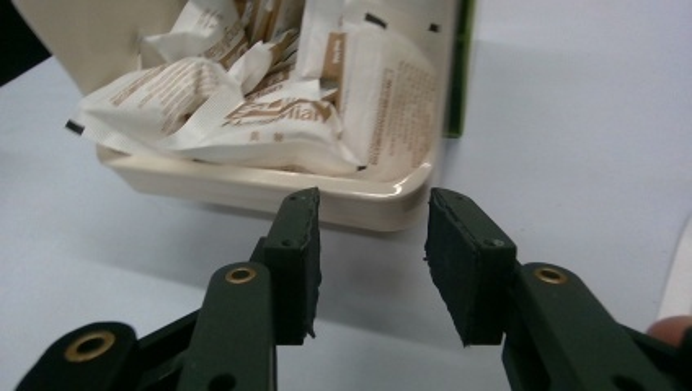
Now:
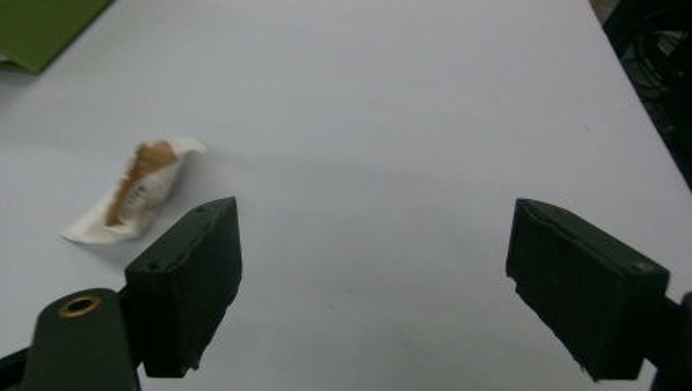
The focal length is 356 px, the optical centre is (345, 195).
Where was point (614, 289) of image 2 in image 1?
on the gripper
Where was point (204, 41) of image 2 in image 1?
[608, 90]
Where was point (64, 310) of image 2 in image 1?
on the gripper
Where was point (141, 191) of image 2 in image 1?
out of view
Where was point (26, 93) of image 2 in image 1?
[455, 157]
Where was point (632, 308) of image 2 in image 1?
on the gripper
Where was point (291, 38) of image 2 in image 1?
out of view
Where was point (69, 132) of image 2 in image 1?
[539, 198]
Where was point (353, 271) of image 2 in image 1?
out of view
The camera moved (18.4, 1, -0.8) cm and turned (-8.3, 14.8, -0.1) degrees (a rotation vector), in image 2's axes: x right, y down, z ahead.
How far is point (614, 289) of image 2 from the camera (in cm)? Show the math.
In image 1: it moves with the camera, so can't triangulate
Depth ≈ 6.4 cm
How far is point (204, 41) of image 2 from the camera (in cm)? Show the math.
In image 1: (608, 90)
Lens distortion: small
Corrected for the turn = (608, 90) rotated by (8.3, -14.8, 0.1) degrees = (495, 51)
Parallax in x = 495 - 204 = 291 px
Pixels from centre = 495 - 345 = 150 px
Depth = (focal length · move right - pixels from centre · move ahead) / parallax = (356 · 18.4 - 150 · (-0.8)) / 291 = (6550.4 - (-120)) / 291 = 6670.4 / 291 = 22.9 cm
